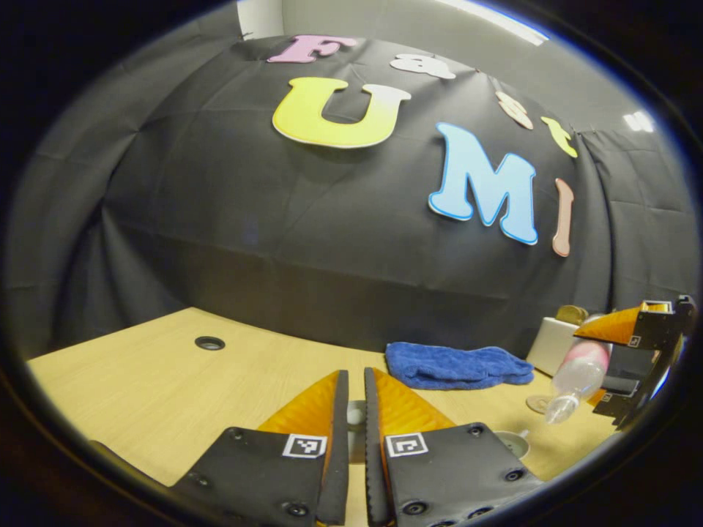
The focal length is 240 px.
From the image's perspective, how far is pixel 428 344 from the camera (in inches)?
20.24

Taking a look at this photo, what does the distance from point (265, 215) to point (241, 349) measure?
31.0 centimetres

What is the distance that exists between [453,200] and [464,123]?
32.3cm

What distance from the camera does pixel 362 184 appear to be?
1.609ft

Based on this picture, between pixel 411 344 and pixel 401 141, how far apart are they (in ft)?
1.841

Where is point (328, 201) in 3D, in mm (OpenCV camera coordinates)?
(-49, -150, 481)

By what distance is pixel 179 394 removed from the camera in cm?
17.8

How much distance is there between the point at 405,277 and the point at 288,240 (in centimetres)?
26.6

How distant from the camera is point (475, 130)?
0.523 meters

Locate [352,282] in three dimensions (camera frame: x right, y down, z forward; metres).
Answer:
(0.002, 0.046, 0.491)

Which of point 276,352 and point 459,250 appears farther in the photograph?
point 459,250

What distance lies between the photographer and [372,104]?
19.27 inches

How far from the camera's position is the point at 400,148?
502 millimetres

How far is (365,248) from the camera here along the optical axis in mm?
490

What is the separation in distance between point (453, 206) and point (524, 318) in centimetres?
42.0

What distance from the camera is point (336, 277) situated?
19.18 inches

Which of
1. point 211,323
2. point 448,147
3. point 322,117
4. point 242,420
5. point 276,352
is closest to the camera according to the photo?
point 242,420

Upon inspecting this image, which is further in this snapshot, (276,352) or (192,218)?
(192,218)

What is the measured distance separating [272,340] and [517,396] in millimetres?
535

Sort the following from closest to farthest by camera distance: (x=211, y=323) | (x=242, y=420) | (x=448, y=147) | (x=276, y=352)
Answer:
(x=242, y=420) < (x=276, y=352) < (x=211, y=323) < (x=448, y=147)

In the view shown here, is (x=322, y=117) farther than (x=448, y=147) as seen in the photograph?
No

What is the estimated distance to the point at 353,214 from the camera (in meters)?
0.487

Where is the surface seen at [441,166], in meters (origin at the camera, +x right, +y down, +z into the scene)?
(0.222, -0.276, 0.508)
